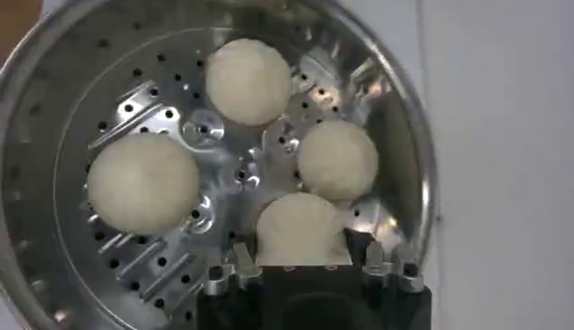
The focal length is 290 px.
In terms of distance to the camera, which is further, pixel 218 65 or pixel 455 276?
pixel 455 276

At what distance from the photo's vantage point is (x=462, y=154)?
0.480 meters

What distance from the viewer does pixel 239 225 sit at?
0.248m

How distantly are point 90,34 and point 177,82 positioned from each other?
0.235ft

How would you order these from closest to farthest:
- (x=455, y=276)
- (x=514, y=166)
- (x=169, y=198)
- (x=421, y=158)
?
(x=169, y=198) < (x=421, y=158) < (x=455, y=276) < (x=514, y=166)

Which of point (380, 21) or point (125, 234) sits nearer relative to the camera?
point (125, 234)

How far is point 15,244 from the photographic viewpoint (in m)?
0.157

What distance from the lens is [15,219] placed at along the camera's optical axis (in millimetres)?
168

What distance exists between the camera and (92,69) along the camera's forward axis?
228mm

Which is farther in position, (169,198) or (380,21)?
(380,21)

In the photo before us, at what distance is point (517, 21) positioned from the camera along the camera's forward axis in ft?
1.581

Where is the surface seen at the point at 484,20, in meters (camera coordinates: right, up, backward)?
(0.311, 0.237, -0.459)

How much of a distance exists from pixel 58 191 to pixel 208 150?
4.46 inches

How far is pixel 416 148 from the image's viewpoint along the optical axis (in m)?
0.238

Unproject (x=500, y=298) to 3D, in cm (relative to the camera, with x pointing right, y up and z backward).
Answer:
(34.3, -20.9, -46.8)

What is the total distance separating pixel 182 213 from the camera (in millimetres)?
209

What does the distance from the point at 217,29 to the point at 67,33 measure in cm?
12.2

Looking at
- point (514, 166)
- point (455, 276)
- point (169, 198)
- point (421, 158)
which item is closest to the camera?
point (169, 198)

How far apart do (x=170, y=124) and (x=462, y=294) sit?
478 mm

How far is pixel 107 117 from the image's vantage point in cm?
23.7

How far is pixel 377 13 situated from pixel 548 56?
30.1 cm

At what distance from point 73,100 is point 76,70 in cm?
2.4

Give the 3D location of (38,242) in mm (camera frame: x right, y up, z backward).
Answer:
(-162, -47, -186)
